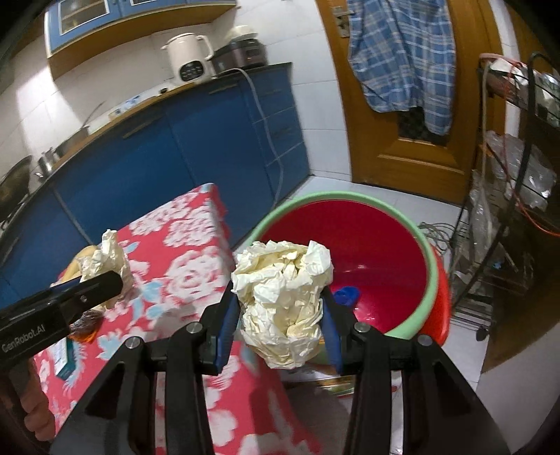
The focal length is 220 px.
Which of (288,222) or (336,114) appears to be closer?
(288,222)

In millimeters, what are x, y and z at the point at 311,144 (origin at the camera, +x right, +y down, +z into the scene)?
(212, -557, 1279)

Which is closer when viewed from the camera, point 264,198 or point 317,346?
point 317,346

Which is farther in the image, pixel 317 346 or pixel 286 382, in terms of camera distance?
pixel 286 382

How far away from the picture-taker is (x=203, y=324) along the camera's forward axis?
79 millimetres

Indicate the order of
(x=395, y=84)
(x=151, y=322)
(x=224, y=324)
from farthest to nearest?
(x=395, y=84) > (x=151, y=322) > (x=224, y=324)

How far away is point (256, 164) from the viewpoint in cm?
102.5

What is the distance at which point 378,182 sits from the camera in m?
1.147

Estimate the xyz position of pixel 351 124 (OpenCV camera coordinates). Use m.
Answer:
(0.391, -0.572, 0.995)

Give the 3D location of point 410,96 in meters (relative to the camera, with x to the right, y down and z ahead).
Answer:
(0.545, -0.560, 0.634)

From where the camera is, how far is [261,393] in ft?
0.451

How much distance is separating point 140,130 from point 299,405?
0.845m

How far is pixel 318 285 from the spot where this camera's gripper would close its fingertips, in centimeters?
3.8

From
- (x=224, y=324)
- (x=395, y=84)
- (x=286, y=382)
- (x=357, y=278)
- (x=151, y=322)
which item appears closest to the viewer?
(x=224, y=324)

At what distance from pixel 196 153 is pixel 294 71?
2.501ft

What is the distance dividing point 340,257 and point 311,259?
1.034 ft

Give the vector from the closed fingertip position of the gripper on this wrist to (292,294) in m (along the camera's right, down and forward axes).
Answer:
(0.005, -0.009, -0.037)

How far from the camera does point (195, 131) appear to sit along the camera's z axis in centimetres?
72.9

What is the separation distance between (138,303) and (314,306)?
0.834ft

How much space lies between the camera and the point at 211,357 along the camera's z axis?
6.4 centimetres

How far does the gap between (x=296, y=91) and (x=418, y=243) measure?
3.866 ft

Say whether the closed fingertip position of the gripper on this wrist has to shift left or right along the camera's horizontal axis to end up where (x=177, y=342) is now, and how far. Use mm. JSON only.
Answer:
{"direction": "left", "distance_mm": 38}

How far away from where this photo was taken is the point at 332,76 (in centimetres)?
88.2

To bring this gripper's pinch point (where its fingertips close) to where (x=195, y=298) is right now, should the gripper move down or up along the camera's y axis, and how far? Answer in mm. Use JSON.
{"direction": "down", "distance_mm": 38}

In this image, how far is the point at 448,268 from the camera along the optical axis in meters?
0.667

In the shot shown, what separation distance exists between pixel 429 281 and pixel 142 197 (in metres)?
0.808

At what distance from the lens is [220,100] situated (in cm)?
76.0
